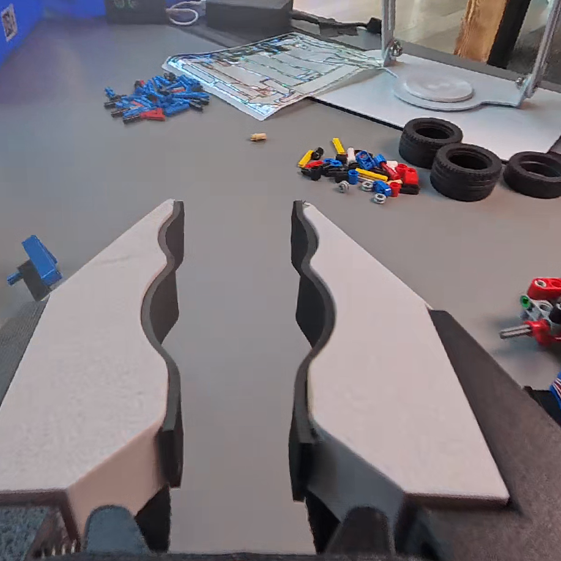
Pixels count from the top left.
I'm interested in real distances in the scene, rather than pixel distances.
As the crow flies, point [163, 277] to point [373, 460] is 0.054 m.
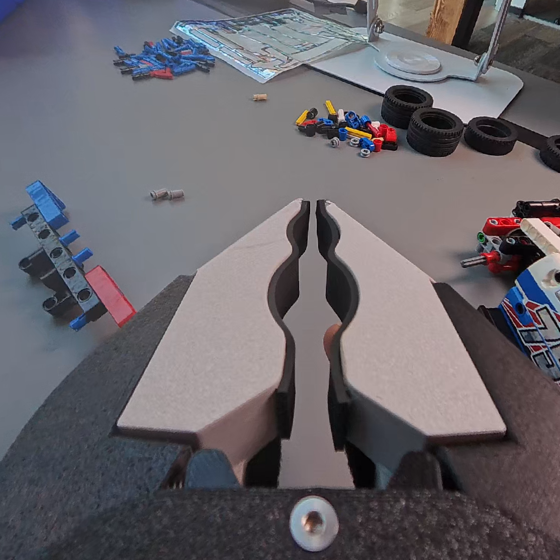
As the crow flies, point [542, 301] to point [440, 150] is 0.173 m.
